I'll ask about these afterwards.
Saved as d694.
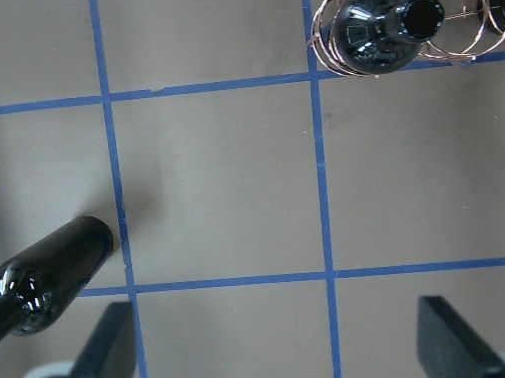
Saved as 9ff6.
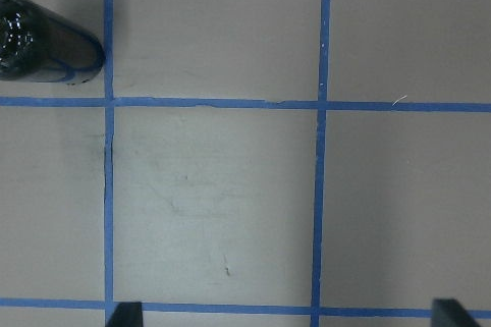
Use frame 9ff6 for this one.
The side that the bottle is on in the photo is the left.
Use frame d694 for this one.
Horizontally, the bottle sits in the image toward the left.
